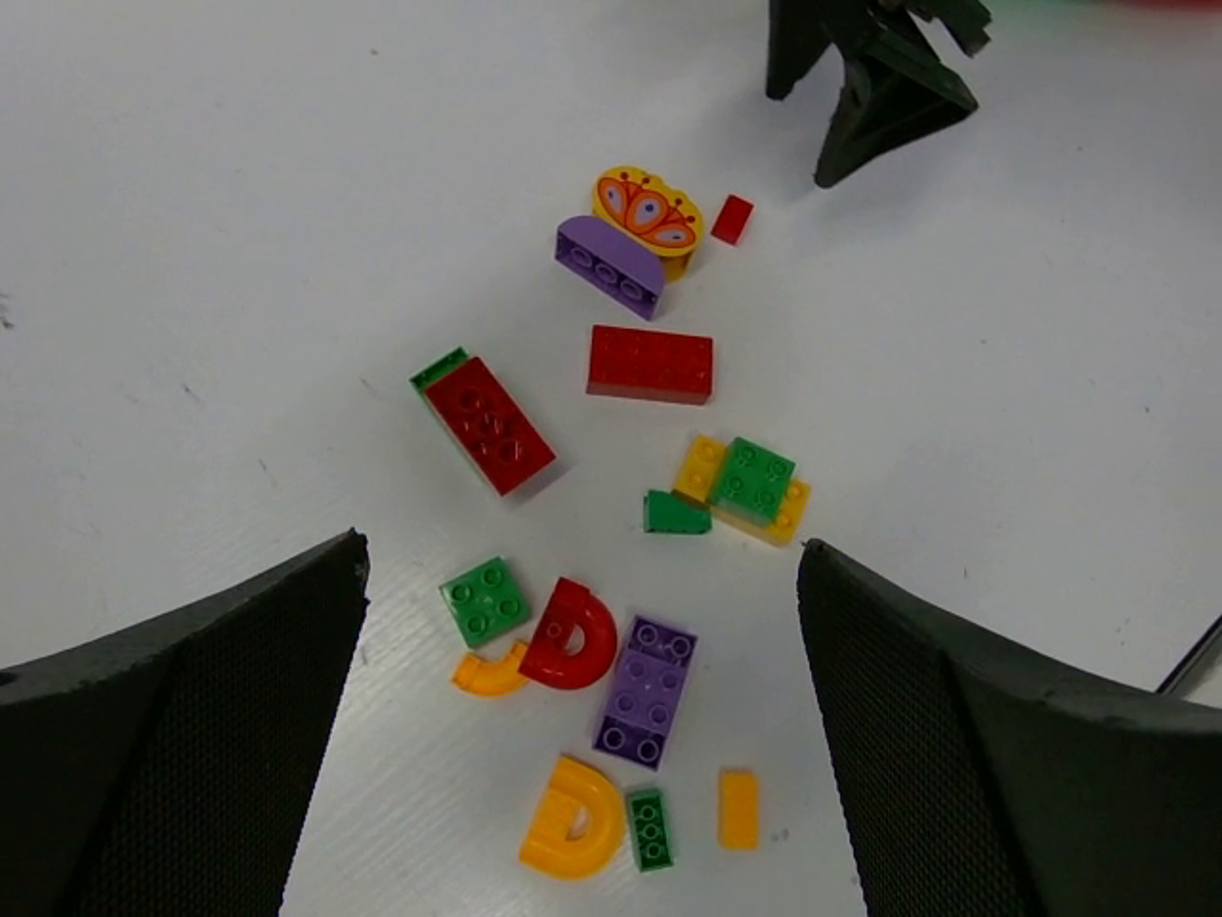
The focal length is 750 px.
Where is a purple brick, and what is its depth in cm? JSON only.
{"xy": [646, 688], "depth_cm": 34.3}
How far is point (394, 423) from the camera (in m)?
0.380
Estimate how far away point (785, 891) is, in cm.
34.5
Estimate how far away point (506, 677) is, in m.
0.348
